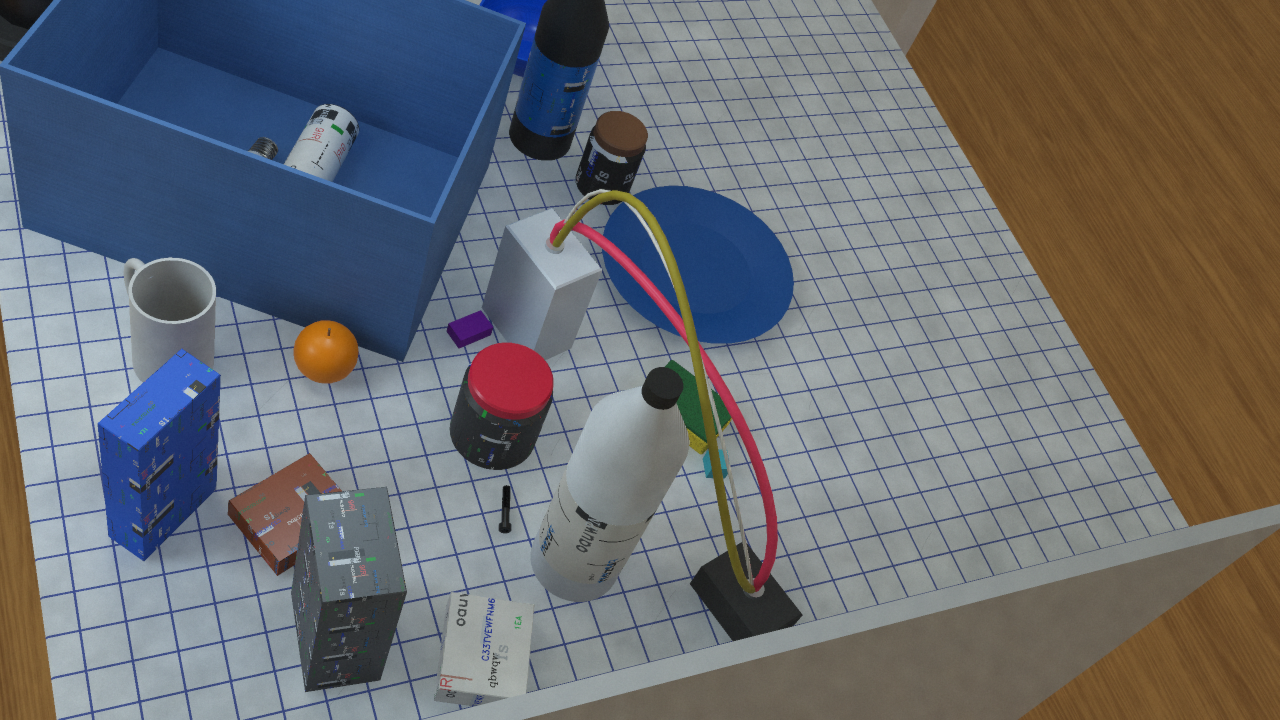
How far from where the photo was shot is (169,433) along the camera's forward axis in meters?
1.067

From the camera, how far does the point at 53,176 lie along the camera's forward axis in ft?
4.174

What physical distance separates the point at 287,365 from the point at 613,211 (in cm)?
43.6

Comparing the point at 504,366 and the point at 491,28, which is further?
the point at 491,28

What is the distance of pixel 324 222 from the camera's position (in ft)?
4.051

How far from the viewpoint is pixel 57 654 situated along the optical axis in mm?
1118

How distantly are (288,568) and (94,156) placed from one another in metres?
0.419

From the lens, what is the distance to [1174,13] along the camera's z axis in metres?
3.771

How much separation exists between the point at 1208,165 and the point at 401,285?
273.5 centimetres

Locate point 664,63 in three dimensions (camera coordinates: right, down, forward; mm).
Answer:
(32, -385, 1747)

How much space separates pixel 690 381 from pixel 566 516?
295 mm

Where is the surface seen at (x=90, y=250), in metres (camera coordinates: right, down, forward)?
(-0.551, -0.110, 1.349)

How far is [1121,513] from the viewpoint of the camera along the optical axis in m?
1.518

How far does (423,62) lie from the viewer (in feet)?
4.768

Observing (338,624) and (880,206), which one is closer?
(338,624)

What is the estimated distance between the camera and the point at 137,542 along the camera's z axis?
1.159 meters

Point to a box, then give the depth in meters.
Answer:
(346, 587), 1.025 meters

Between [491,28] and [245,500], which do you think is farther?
[491,28]
